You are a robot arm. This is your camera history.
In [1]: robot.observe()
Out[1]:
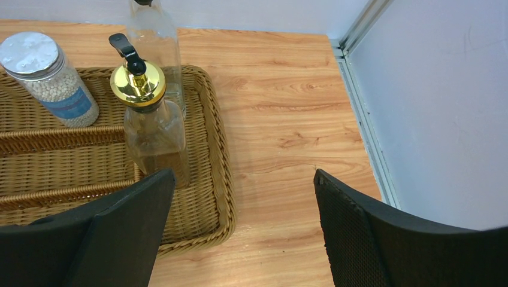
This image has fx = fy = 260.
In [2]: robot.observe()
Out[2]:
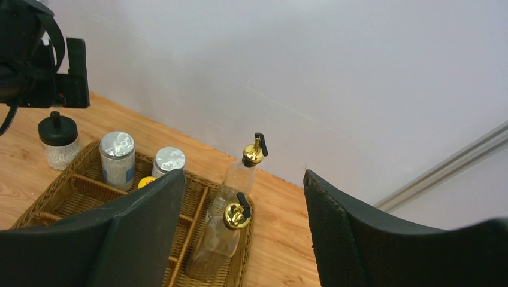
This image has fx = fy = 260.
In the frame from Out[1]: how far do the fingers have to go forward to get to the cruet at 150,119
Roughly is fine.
6 centimetres
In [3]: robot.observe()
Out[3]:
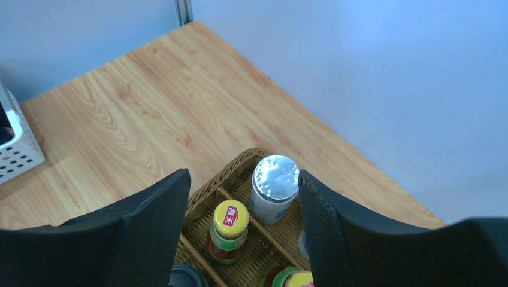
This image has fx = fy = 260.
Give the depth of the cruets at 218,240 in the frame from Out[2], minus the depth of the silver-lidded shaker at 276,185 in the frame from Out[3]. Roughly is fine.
7 centimetres
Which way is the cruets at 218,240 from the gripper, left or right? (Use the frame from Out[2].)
left
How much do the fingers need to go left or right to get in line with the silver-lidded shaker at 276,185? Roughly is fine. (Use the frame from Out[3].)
3 centimetres to the right
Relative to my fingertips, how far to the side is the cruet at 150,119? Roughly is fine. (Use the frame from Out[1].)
7 centimetres to the left
